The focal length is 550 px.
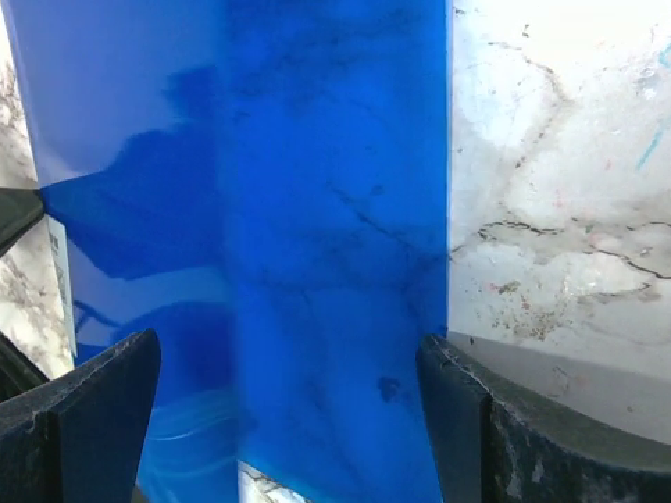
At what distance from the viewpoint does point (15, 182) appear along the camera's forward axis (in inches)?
13.63

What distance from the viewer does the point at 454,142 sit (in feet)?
0.44

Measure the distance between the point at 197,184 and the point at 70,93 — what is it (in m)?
0.11

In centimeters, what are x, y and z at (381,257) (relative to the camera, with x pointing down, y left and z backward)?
(0.2, -1.3, -15.7)

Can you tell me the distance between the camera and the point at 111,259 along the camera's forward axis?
27.5 centimetres

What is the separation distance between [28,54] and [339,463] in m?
0.27

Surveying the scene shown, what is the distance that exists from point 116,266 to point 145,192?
57 mm

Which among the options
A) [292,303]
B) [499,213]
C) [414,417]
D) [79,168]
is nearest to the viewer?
[499,213]

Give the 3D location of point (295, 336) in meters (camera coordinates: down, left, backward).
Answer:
(0.030, 0.014, -0.190)

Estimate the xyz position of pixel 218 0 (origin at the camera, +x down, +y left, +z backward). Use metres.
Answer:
(-0.082, 0.038, -0.179)

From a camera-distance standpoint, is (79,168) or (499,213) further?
(79,168)

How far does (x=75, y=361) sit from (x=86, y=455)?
28.0 centimetres

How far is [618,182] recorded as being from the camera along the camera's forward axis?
113 millimetres

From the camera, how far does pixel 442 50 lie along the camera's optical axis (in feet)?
0.43

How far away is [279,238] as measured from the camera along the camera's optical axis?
184 mm

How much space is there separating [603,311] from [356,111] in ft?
0.26

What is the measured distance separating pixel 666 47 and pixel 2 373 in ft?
1.70

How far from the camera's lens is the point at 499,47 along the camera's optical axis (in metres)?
0.12

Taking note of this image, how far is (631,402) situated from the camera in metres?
0.12

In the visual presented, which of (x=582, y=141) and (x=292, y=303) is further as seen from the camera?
(x=292, y=303)

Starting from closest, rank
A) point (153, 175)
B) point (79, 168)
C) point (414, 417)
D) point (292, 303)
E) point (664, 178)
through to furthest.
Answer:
point (664, 178), point (414, 417), point (292, 303), point (153, 175), point (79, 168)

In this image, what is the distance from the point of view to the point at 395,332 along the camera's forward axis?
6.28 inches

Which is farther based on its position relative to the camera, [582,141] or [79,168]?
[79,168]
